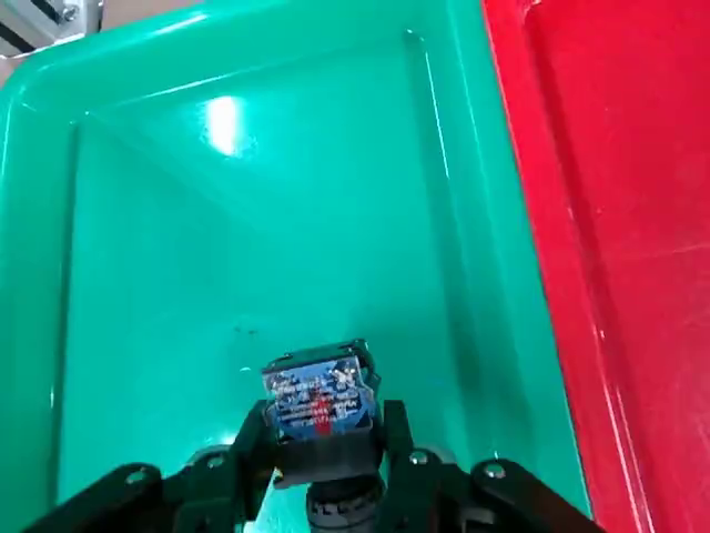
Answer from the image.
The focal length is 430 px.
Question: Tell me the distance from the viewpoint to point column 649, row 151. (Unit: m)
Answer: 0.187 metres

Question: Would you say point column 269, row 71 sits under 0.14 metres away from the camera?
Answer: no

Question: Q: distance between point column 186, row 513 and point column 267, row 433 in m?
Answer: 0.055 metres

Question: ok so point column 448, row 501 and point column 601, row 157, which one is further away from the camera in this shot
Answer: point column 601, row 157

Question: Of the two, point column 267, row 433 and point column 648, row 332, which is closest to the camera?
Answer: point column 267, row 433

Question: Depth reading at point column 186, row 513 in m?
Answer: 0.082 metres

